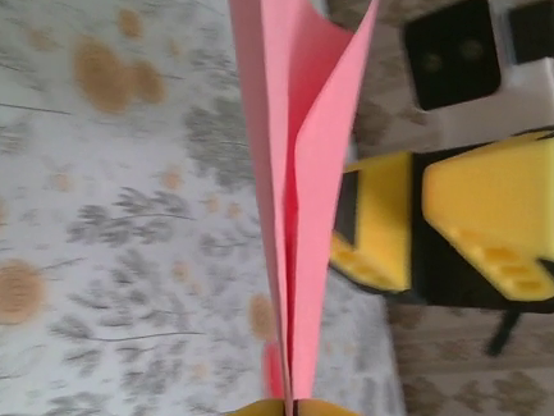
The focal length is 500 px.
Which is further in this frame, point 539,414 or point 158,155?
point 539,414

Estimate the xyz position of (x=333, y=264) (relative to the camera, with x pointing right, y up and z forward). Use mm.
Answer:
(22, -22, 193)

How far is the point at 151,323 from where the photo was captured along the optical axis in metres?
0.298

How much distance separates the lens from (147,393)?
283 mm

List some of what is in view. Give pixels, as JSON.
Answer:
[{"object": "paper", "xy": [300, 174]}]

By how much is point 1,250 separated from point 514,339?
636 millimetres

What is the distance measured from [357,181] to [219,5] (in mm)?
337

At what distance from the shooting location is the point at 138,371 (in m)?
0.280

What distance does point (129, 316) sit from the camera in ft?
0.931

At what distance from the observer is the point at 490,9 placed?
0.652ft

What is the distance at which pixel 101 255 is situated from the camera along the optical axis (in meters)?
0.275

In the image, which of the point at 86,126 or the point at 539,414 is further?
the point at 539,414

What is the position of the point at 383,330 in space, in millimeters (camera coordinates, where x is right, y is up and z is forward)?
(151, -175, 697)

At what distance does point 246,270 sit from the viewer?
0.405 metres

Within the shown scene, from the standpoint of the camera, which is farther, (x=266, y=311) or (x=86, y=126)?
(x=266, y=311)

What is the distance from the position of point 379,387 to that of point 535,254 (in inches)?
21.83

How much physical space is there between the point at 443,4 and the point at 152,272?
587 millimetres

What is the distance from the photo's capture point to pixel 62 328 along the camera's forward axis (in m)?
0.243
